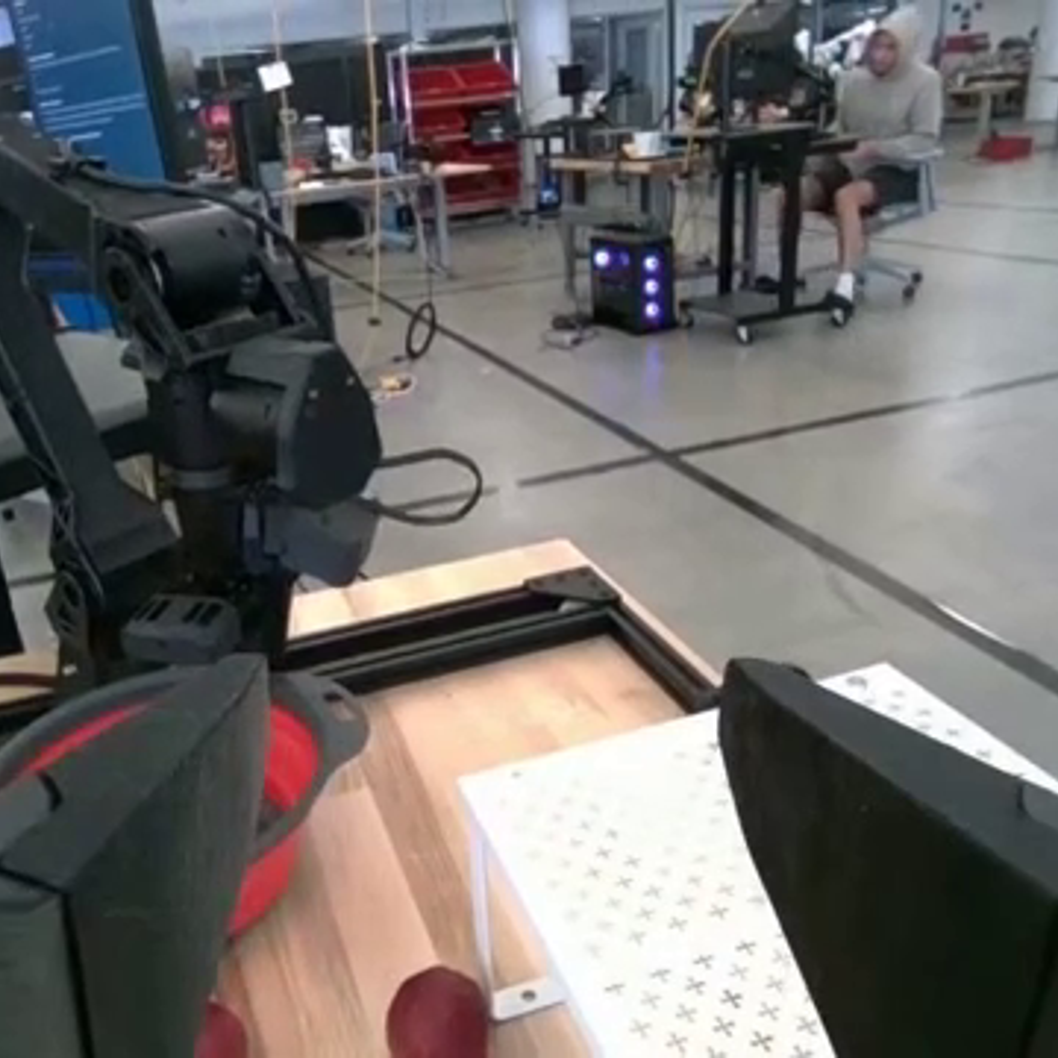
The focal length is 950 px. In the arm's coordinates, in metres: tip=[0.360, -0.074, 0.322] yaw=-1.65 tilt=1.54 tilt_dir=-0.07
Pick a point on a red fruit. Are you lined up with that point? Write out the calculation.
Red fruit: pixel (442, 1009)
Spot straight below the gripper: below the image
Error right in the image ≈ -0.024 m
Error up in the image ≈ 0.214 m
Image right, in the arm's axes = (cos(yaw), sin(yaw)) = (cos(-1.65), sin(-1.65)) = (-0.079, -0.997)
Image up, in the arm's axes = (-sin(yaw), cos(yaw)) = (0.997, -0.079)
Move = error right * image right + error up * image up = -0.024 * (-0.079, -0.997) + 0.214 * (0.997, -0.079) = (0.215, 0.007) m
Goal = tip + move = (0.360, -0.074) + (0.215, 0.007) = (0.575, -0.067) m
Distance to move = sqrt(0.215^2 + 0.007^2) = 0.215 m
Lined up (within 0.02 m)? 0.215 >= 0.02, so no
